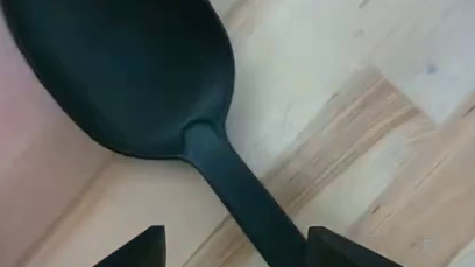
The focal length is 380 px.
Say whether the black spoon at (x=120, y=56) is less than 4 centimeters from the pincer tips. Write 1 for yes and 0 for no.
0
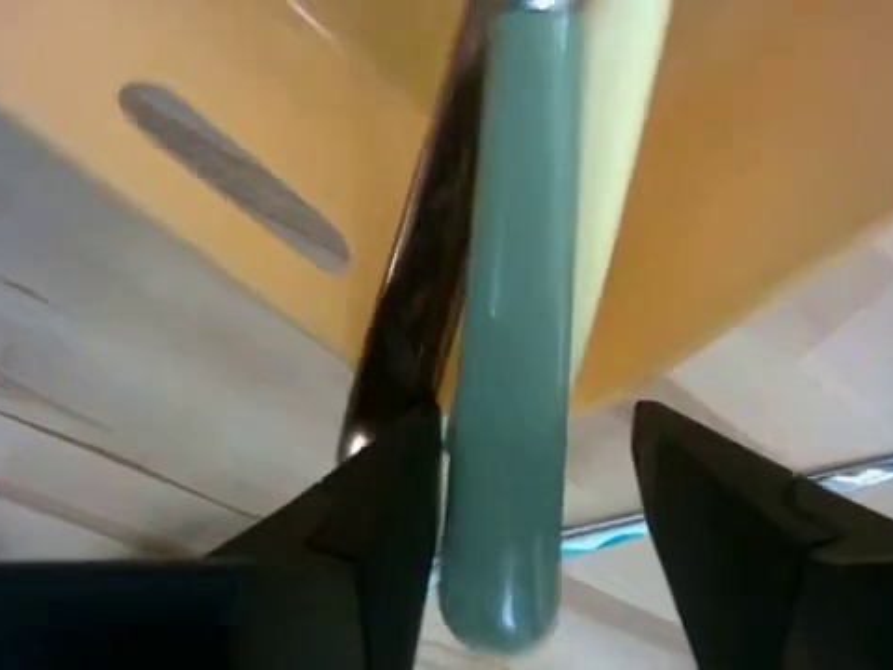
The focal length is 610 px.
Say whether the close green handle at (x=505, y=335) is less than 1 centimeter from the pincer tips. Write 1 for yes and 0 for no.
0
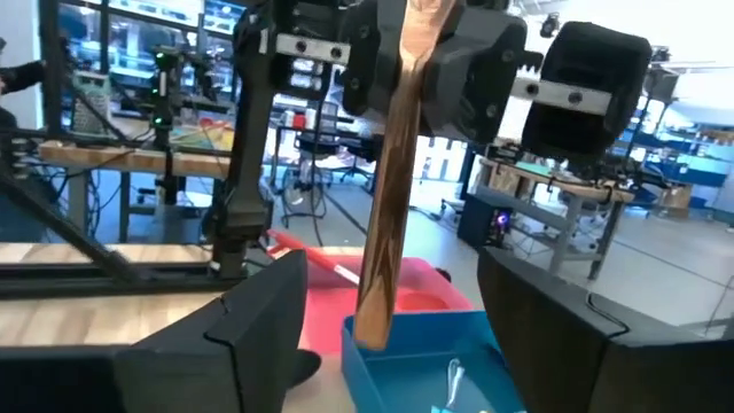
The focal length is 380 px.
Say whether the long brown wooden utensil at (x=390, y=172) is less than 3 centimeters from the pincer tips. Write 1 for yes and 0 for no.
0
